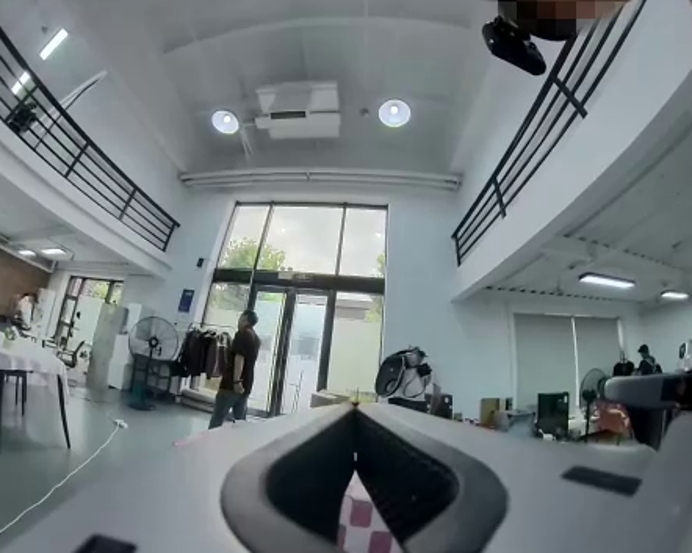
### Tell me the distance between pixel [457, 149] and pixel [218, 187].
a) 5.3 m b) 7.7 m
a)

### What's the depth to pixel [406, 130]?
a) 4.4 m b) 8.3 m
a)

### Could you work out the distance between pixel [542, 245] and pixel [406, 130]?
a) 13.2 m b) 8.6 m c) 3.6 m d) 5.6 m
c)

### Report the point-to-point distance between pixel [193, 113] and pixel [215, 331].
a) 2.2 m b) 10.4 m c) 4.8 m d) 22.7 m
c)

